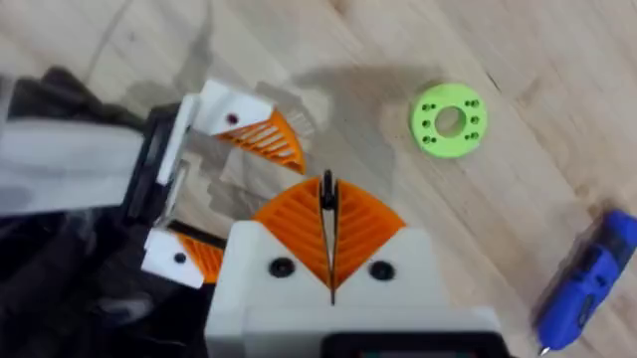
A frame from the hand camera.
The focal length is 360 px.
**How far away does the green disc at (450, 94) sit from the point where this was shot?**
about 0.426 meters

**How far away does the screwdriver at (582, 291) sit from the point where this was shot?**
about 0.469 meters

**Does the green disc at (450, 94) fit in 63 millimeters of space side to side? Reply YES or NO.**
NO

